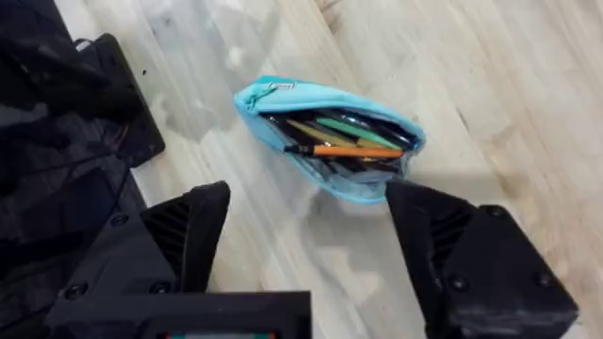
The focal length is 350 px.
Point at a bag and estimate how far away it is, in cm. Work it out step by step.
Pixel: (282, 94)
Opposite edges: (249, 85), (404, 177)
Size in pixels = sqrt((404 - 249)**2 + (177 - 85)**2) = 180 px
Real size ~ 20.7 cm
Depth = focal length * real size / size in pixels = 350 * 20.7 / 180 = 40.2 cm
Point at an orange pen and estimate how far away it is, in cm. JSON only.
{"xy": [363, 150], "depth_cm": 39.1}
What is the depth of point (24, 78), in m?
0.25
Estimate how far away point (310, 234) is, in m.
0.47
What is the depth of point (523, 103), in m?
0.40
